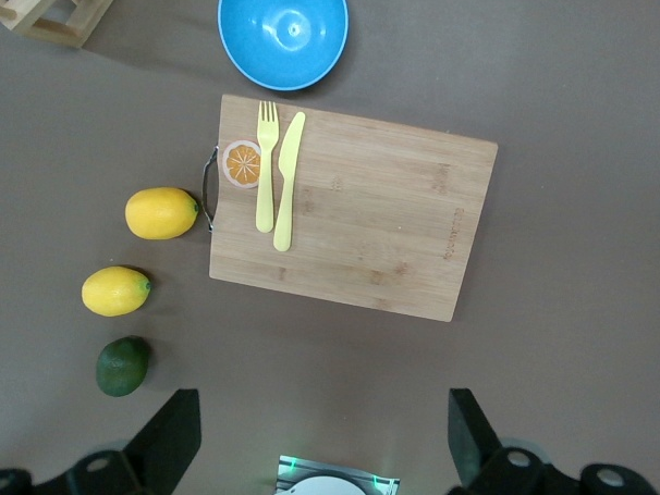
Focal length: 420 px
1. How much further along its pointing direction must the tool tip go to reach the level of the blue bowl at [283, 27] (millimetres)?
around 329mm
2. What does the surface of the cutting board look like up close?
It has a pale wood grain with some small darker brown marks.
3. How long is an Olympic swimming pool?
50 metres
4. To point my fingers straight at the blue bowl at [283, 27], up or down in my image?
up
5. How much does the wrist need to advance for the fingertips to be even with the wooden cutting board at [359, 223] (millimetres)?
around 370mm
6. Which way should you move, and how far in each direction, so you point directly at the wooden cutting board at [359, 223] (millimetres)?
right by 20mm; up by 49mm
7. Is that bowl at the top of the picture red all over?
No, the bowl is blue.
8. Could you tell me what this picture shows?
A robot gripper's view from above of a grey surface with a cutting board holding a pale yellow fork and knife and a citrus slice, plus a blue bowl, two yellow lemon-like fruits and a dark green one.
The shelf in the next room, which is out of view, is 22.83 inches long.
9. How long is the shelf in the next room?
The shelf in the next room is 22.83 inches long.
